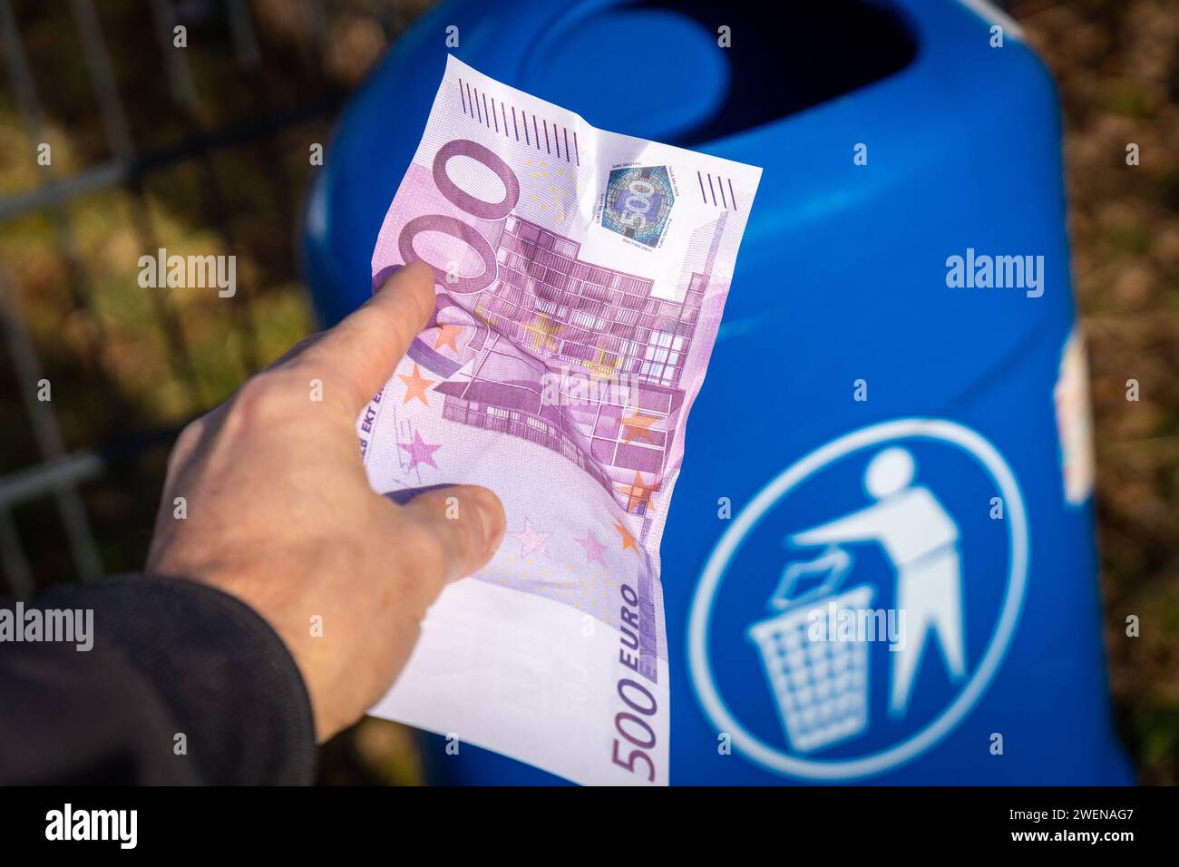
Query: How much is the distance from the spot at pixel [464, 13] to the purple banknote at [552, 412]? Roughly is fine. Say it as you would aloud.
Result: Eleven centimetres
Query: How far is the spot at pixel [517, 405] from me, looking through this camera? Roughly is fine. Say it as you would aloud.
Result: Forty-six centimetres
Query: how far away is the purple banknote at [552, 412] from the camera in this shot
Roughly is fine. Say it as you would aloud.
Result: Forty-six centimetres
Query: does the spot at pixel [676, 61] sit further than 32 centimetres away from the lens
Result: Yes
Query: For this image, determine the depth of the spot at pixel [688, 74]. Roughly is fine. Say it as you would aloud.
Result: Forty-eight centimetres
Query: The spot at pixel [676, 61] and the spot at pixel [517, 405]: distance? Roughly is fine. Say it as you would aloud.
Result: Ten centimetres
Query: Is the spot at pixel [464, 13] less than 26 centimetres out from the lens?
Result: No
